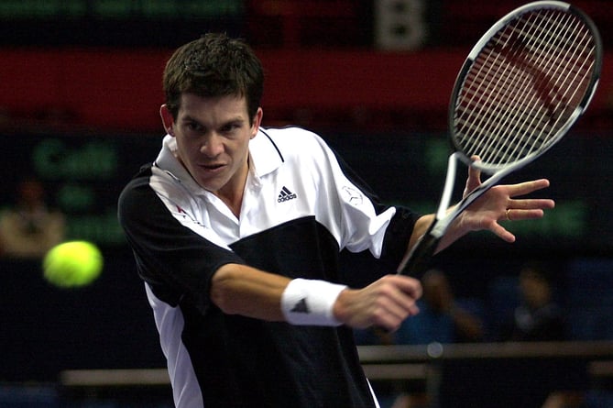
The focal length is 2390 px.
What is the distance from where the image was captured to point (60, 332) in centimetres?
1673

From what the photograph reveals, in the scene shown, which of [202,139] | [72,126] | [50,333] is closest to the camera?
[202,139]

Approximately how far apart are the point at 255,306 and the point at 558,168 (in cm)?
1292

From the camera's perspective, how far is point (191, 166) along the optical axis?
6816 mm

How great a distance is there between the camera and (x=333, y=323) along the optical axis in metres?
6.06

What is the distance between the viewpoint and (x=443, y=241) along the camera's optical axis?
7.48m

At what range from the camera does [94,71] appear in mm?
22234

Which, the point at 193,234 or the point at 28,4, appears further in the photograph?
the point at 28,4

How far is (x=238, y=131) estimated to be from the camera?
6758 millimetres

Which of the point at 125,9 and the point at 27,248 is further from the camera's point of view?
the point at 125,9

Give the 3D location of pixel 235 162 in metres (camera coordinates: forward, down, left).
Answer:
(6.81, -0.12, 0.20)

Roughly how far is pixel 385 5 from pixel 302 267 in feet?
52.1

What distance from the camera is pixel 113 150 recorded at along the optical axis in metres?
18.6

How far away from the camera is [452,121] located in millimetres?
7707

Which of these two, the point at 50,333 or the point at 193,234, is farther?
the point at 50,333

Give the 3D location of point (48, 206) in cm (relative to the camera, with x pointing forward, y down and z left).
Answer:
(1850, 2, 200)

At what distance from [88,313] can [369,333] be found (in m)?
2.09

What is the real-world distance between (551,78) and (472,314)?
33.4ft

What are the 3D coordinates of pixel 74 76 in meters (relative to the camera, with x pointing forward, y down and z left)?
(22.23, -1.19, 2.16)

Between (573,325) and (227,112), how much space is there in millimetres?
12208

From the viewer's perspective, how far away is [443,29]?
23062mm

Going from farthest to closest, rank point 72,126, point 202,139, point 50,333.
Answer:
1. point 72,126
2. point 50,333
3. point 202,139

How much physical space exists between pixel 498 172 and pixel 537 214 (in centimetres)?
32
